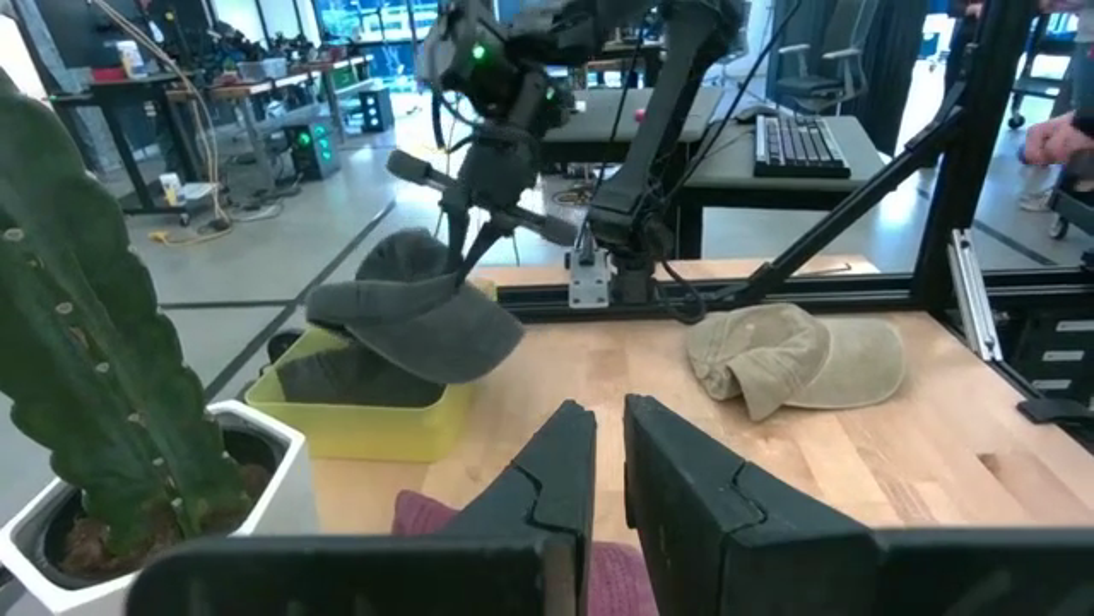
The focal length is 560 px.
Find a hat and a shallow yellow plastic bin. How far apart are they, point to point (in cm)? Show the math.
Hat: at (776, 356), depth ≈ 53.0 cm
Shallow yellow plastic bin: at (363, 433), depth ≈ 48.7 cm
Offset across the image ≈ 38.7 cm
Depth offset = 53.0 − 48.7 = 4.3 cm
Straight-line distance = √(offset across the image² + depth offset²) = √(38.7² + 4.3²) = 38.9 cm
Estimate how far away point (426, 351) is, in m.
0.489
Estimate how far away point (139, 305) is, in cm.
24.9
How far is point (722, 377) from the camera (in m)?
0.544
